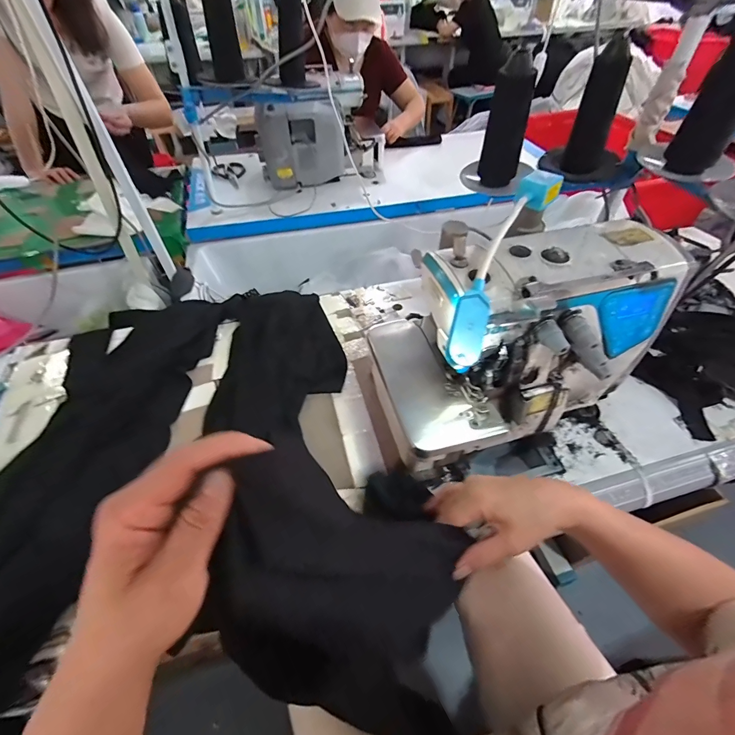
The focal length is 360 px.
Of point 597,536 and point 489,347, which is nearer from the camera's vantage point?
point 597,536

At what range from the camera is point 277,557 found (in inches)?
7.75

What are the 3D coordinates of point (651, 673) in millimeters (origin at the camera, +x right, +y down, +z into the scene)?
(209, 226, 269)

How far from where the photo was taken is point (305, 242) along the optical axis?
100.5 cm

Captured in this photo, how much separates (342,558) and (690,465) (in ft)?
1.73

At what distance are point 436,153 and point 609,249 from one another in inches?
42.20

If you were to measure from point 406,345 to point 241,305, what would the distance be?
374mm

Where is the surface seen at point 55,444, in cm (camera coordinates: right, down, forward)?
(-43.6, 10.8, 51.0)

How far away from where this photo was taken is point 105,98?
1248mm

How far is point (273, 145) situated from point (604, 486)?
3.565 feet

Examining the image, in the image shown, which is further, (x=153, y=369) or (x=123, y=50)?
(x=123, y=50)

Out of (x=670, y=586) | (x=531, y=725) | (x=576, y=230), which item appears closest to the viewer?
(x=531, y=725)

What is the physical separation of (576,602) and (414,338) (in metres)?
1.05

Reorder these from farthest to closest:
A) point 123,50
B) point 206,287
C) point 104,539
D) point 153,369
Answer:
1. point 123,50
2. point 206,287
3. point 153,369
4. point 104,539

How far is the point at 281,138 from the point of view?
38.27 inches

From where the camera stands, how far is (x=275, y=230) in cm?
98.3

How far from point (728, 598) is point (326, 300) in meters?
0.66

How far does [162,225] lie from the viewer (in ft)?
3.06

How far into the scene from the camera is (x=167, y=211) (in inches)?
37.65

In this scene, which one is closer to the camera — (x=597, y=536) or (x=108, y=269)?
(x=597, y=536)

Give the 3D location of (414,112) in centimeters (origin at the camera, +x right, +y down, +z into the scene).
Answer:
(17.3, -94.6, 135.3)

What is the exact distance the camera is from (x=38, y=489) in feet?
1.51

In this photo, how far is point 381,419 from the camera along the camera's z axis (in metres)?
0.54
